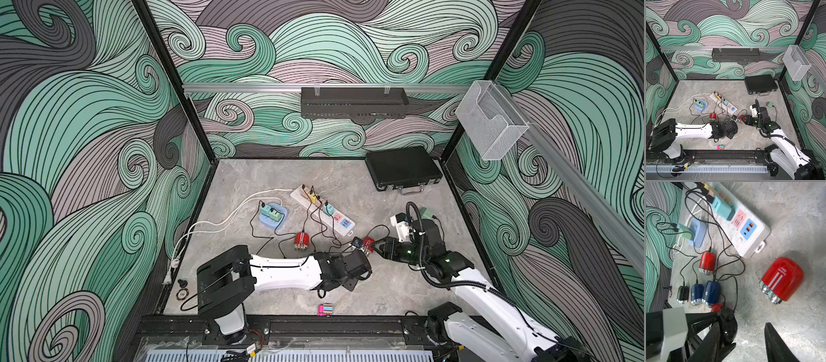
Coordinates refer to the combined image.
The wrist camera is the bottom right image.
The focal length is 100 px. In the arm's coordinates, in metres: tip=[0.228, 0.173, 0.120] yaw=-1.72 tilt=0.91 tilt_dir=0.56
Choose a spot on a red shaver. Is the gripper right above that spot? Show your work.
Red shaver: at (783, 278)
Going straight down, the gripper lands at: (782, 311)
Offset right in the picture ~ 0.015 m
Offset up in the picture ~ 0.051 m
Picture right, in the arm's axes = (cos(yaw), sin(yaw)) = (cos(-1.72), sin(-1.72)) = (-0.149, -0.989)
Picture up, in the arm's axes = (-sin(yaw), cos(yaw)) = (0.989, -0.149)
Move = offset right * picture right + offset up * picture up = 0.015 * (-0.149, -0.989) + 0.051 * (0.989, -0.149) = (0.048, -0.022) m
Target = tip + move = (0.228, 0.173) + (0.048, -0.022) = (0.276, 0.151) m
Length of the move = sqrt(0.048**2 + (-0.022)**2) = 0.053 m
Lined up (within 0.02 m)? 0.053 >= 0.02, so no
